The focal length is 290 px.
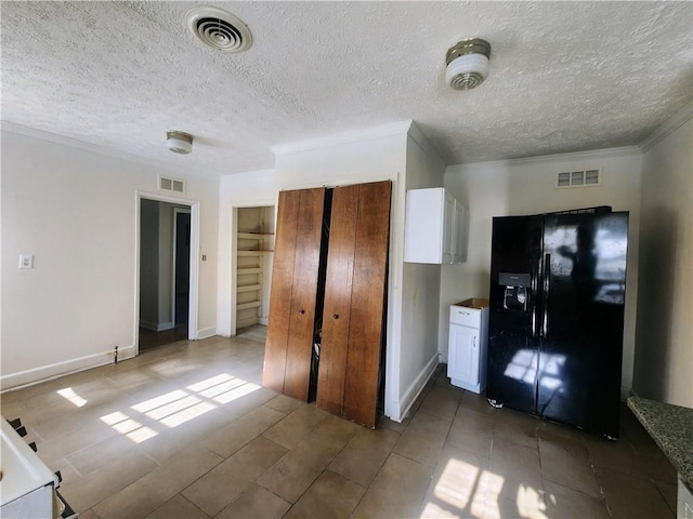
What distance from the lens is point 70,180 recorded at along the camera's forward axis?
3.13m

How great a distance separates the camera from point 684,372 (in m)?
2.09

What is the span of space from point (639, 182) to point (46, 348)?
631 centimetres

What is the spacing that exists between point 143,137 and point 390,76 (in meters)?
2.60

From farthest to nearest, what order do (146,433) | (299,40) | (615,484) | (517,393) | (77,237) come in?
(77,237) → (517,393) → (146,433) → (615,484) → (299,40)

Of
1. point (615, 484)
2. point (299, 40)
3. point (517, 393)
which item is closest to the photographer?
point (299, 40)

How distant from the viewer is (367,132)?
259 cm

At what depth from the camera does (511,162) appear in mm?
3420

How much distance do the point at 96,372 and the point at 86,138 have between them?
8.31 feet

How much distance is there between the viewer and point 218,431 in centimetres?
233

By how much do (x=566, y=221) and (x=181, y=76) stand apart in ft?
10.1

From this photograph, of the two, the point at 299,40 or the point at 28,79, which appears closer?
the point at 299,40

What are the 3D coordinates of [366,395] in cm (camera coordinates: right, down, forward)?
(17, 115, 248)

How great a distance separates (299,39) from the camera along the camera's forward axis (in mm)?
1493

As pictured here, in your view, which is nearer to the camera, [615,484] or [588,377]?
[615,484]

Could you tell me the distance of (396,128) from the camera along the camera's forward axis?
96.3 inches

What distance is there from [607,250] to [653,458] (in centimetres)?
155

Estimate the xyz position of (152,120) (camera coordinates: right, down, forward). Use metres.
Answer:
(-1.69, -1.21, 2.54)

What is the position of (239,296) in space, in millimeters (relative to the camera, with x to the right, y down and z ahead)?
(-1863, 652, 5105)

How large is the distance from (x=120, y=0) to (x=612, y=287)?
11.6 ft

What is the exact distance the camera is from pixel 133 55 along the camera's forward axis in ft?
5.45

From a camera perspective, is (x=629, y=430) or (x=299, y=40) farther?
(x=629, y=430)

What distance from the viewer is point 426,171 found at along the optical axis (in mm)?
3018
